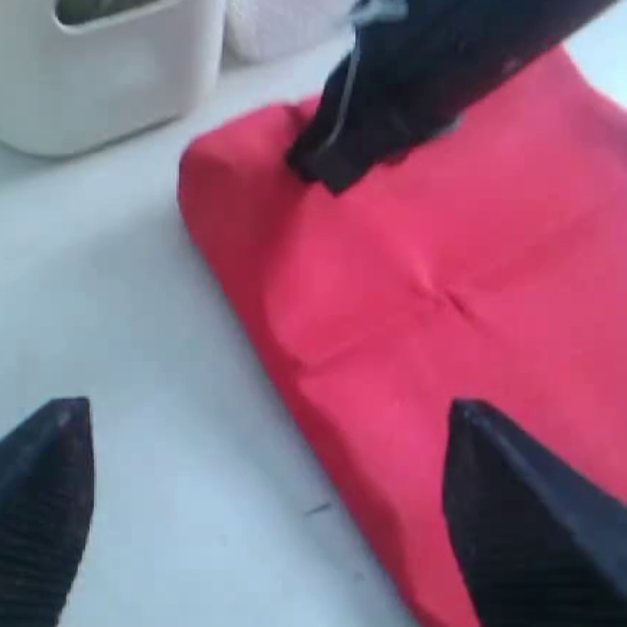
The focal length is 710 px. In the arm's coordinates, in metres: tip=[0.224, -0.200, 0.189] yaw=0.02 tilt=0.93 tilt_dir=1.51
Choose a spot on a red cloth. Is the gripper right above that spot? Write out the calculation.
Red cloth: at (535, 266)
Spot straight below the gripper: (214, 609)
Gap right in the image ≈ 0.179 m
Gap up in the image ≈ 0.181 m
Image right, in the arm's axes = (cos(yaw), sin(yaw)) = (cos(0.02), sin(0.02)) = (1.000, 0.020)
Image up, in the arm's axes = (-sin(yaw), cos(yaw)) = (-0.020, 1.000)
Move = gap right × image right + gap up × image up = 0.179 × (1.000, 0.020) + 0.181 × (-0.020, 1.000) = (0.175, 0.185) m
Goal = tip + move = (0.224, -0.200) + (0.175, 0.185) = (0.399, -0.015) m
Distance to move = √(0.175² + 0.185²) = 0.255 m
Lined up (within 0.02 m)? 0.255 ≥ 0.02, so no
